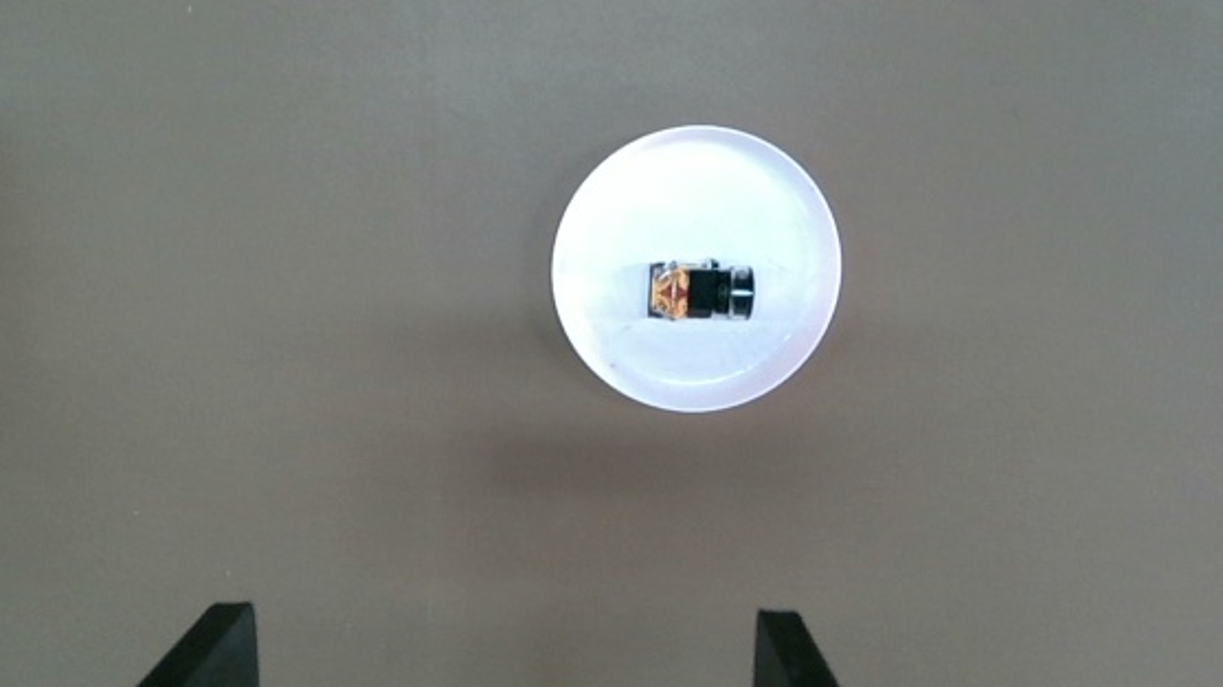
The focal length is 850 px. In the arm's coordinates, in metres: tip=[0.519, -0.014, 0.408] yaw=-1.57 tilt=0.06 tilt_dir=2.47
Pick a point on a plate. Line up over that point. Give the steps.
Plate: pixel (697, 185)
Where the gripper would land: (568, 317)
Error right in the image ≈ 0.083 m
Error up in the image ≈ 0.083 m
Image right, in the arm's axes = (cos(yaw), sin(yaw)) = (cos(-1.57), sin(-1.57)) = (0.001, -1.000)
Image up, in the arm's axes = (-sin(yaw), cos(yaw)) = (1.000, 0.001)
Move = error right × image right + error up × image up = 0.083 × (0.001, -1.000) + 0.083 × (1.000, 0.001) = (0.083, -0.083) m
Goal = tip + move = (0.519, -0.014) + (0.083, -0.083) = (0.602, -0.097) m
Distance to move = √(0.083² + (-0.083)²) = 0.117 m
Lined up before the move (within 0.02 m)? 0.117 ≥ 0.02, so no
